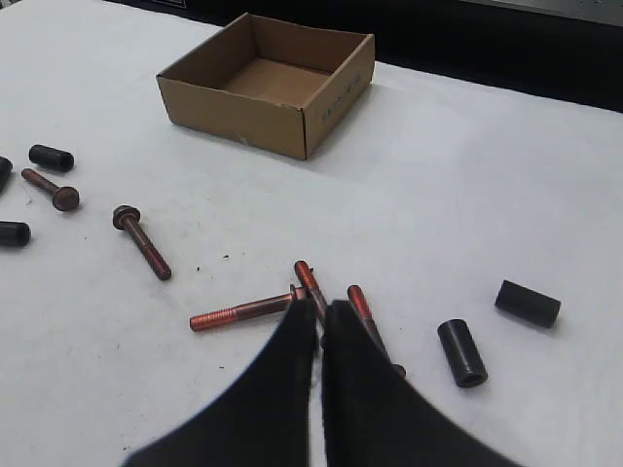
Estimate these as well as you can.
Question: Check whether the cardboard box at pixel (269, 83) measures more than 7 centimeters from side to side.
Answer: yes

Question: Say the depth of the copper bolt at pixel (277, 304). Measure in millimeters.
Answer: 301 millimeters

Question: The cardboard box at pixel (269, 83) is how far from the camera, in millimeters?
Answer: 510 millimeters

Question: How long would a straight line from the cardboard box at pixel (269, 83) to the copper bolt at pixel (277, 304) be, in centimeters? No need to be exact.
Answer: 29 centimeters

